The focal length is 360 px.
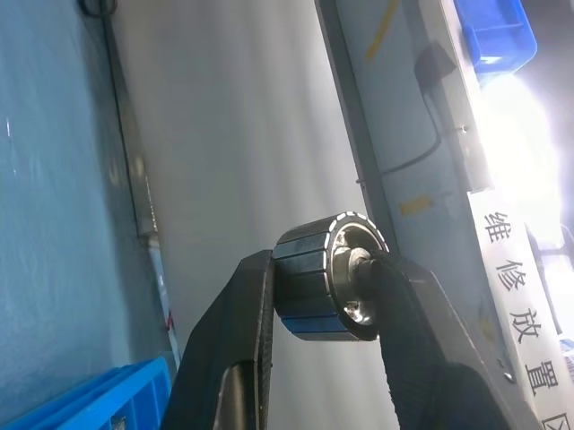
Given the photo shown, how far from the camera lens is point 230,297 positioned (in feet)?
0.240

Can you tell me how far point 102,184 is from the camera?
45.2cm

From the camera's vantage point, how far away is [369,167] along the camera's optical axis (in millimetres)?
582

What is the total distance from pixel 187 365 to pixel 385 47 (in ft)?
1.732

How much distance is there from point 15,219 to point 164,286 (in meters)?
0.460

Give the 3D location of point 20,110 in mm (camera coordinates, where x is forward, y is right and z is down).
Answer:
(262, -201, -83)

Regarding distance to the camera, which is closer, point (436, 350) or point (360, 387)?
point (436, 350)

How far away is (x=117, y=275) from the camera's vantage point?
428 mm

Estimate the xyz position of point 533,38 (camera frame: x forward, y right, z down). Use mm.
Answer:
(405, 291, -215)

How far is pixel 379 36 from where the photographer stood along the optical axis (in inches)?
19.57

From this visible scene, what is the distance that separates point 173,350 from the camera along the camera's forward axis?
2.216ft

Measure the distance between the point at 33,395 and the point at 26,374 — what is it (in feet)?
0.054

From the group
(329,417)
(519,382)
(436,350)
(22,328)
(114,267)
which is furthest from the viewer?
(329,417)

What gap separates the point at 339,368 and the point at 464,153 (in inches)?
19.13

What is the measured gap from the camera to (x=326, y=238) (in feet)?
0.303

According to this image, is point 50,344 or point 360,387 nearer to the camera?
point 50,344

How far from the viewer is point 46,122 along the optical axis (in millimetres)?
309

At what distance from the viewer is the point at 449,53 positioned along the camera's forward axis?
383 millimetres

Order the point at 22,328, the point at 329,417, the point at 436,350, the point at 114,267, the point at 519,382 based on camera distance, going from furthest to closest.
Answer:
the point at 329,417, the point at 114,267, the point at 519,382, the point at 22,328, the point at 436,350

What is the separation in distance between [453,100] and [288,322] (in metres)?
0.367

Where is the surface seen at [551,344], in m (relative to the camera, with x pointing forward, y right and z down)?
(0.332, 0.254, 0.119)

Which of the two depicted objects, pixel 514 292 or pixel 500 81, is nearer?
pixel 514 292

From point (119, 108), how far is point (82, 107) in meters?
0.194
